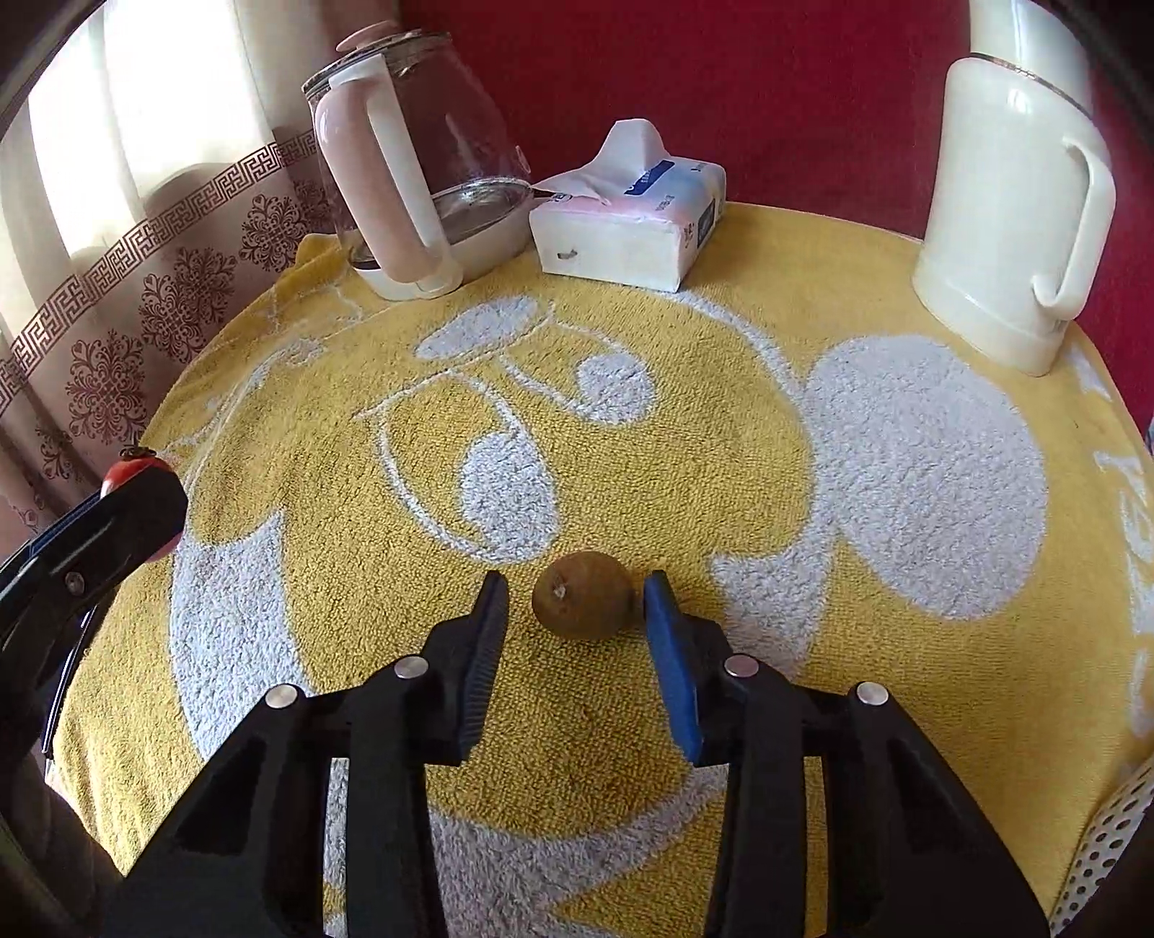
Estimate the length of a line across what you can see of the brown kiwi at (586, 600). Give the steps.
Physical span ≈ 2.5 cm
Edges: (586, 550), (586, 641)
Apparent span = 641 - 550 = 91 px
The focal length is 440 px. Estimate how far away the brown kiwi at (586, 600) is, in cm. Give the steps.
Depth = focal length · physical span / apparent span = 440 · 2.5 / 91 = 12.1 cm
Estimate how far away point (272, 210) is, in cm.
45.8
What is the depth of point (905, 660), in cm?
9.8
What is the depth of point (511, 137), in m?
0.248
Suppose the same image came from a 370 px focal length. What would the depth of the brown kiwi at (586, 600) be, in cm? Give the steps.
Depth = focal length · physical span / apparent span = 370 · 2.5 / 91 = 10.2 cm
